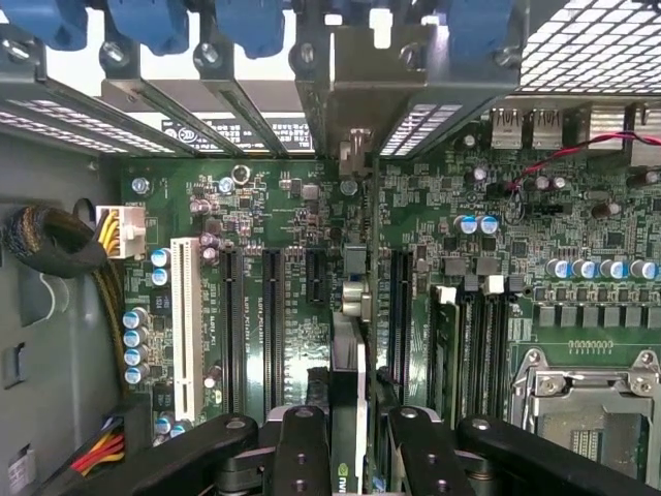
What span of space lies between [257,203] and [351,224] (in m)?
0.046

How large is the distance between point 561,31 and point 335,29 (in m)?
0.059

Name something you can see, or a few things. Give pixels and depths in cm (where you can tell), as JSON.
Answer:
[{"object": "motherboard", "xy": [434, 206], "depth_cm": 19.4}, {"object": "gpu", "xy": [350, 342]}]

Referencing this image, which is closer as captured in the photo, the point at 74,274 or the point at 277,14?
the point at 277,14

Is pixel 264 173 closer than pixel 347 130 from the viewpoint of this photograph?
No

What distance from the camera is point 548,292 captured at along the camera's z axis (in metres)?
0.196

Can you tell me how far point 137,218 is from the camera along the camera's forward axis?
0.187 metres

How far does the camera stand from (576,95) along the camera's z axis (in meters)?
0.153

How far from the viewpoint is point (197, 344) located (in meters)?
0.194

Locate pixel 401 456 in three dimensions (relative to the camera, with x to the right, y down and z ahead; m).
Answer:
(0.015, 0.043, 0.085)

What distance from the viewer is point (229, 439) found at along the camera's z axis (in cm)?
9.2

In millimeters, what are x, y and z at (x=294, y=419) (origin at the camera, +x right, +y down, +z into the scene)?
(-9, 42, 103)

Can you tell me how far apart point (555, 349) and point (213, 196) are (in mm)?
182

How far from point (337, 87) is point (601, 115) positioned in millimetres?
132

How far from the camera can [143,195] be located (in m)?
0.195

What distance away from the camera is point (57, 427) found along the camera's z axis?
0.163 m

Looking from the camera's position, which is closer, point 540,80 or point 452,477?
point 452,477

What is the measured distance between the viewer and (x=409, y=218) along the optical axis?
0.194 meters
